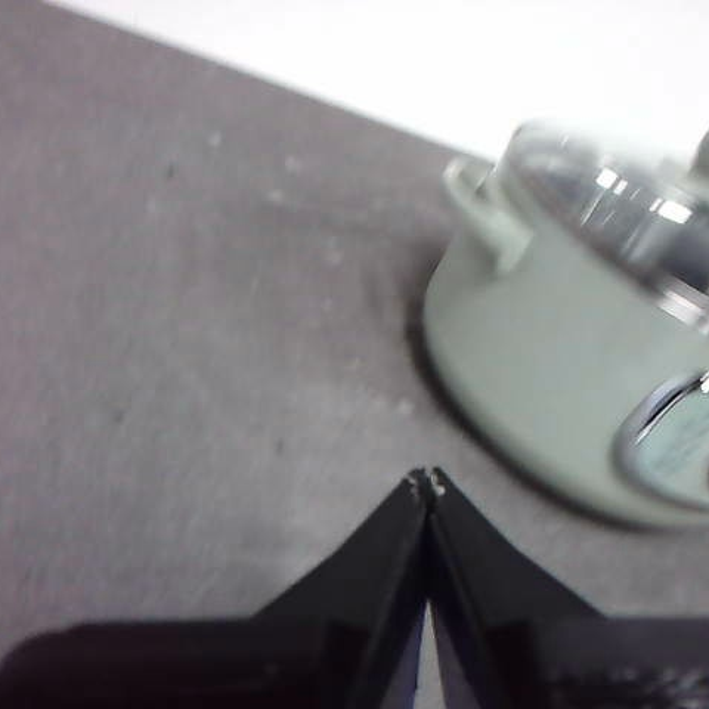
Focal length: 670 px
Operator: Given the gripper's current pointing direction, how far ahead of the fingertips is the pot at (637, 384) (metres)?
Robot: 0.18 metres
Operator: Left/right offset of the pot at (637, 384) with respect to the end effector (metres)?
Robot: right by 0.10 metres
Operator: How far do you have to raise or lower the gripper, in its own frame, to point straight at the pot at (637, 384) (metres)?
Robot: down by 0.05 metres
